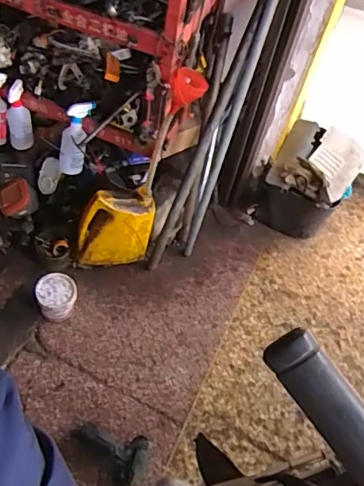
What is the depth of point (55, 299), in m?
1.42
